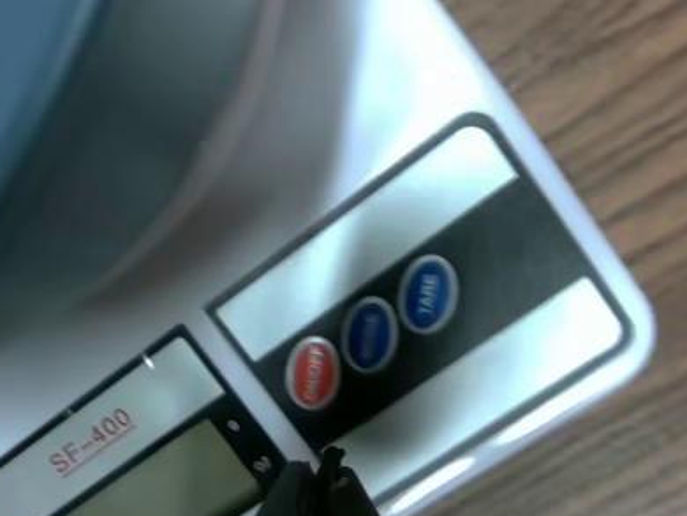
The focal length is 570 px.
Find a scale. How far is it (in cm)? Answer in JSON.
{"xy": [384, 307], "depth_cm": 11.5}
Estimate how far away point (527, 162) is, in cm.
10.8
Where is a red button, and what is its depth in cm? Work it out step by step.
Position in the image: (314, 360)
Endpoints: (312, 337), (312, 409)
Size in pixels = 409 − 337 = 72 px
Real size ≈ 1.5 cm
Distance from the camera = focal length × real size ÷ size in pixels = 570 × 1.5 ÷ 72 = 11.9 cm
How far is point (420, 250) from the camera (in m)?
0.11
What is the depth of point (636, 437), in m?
0.13
